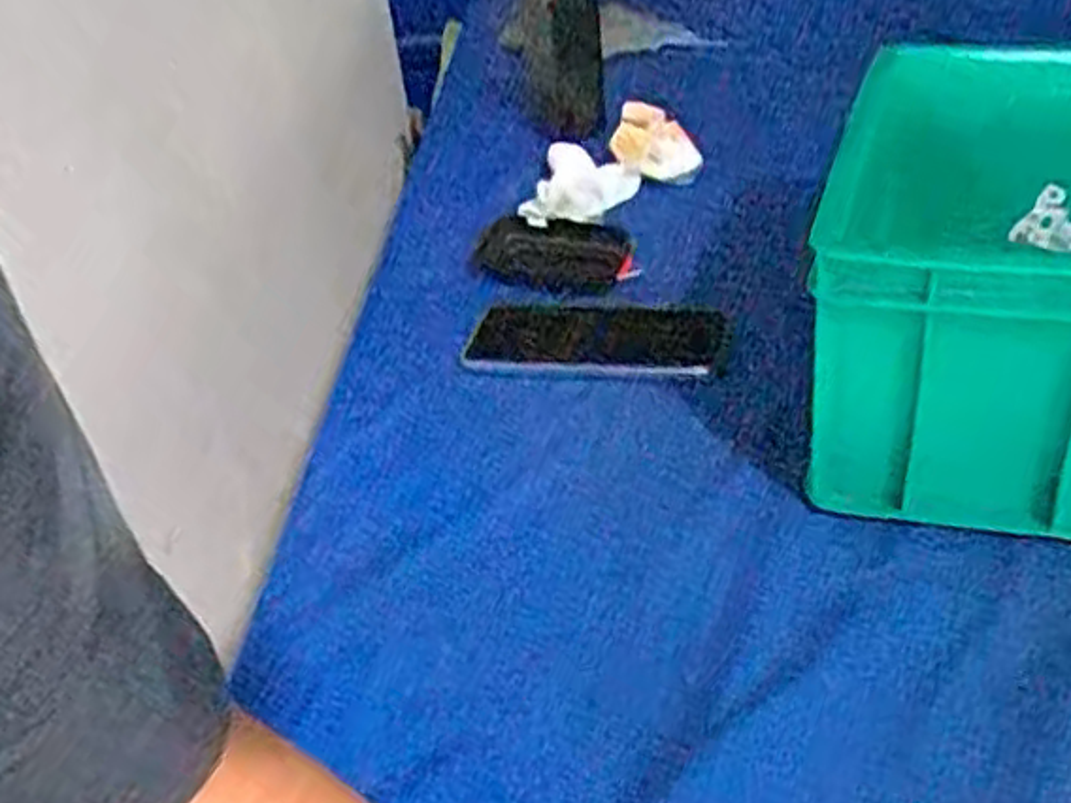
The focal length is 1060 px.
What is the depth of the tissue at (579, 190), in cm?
84.4
